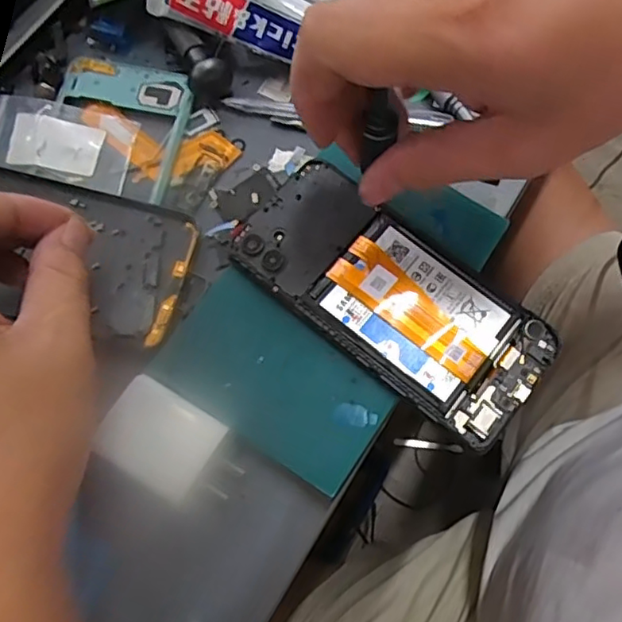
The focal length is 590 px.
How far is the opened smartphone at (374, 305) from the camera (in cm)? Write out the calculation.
Edges: (272, 196), (527, 399)
Real span across the view ~ 15.9 cm
Apparent span = sqrt((527 - 272)**2 + (399 - 196)**2) = 326 px
Distance from the camera = focal length * real span / apparent span = 590 * 15.9 / 326 = 28.8 cm
